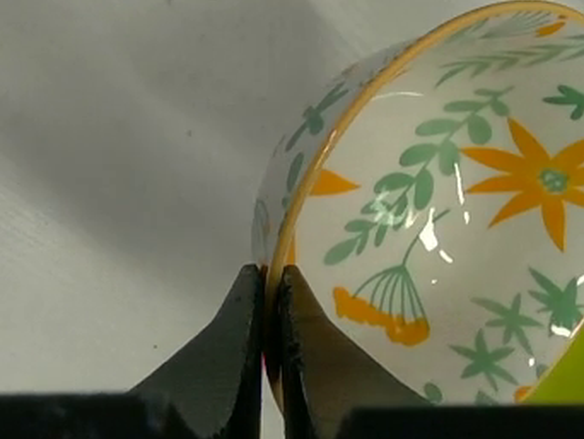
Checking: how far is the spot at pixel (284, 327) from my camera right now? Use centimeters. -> 11cm
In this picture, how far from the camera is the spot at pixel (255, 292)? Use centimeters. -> 12cm
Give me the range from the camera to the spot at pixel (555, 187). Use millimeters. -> 191mm
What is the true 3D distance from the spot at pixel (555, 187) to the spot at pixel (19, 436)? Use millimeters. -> 182mm
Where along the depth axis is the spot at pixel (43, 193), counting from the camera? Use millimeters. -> 245mm
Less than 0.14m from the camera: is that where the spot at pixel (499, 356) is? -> no
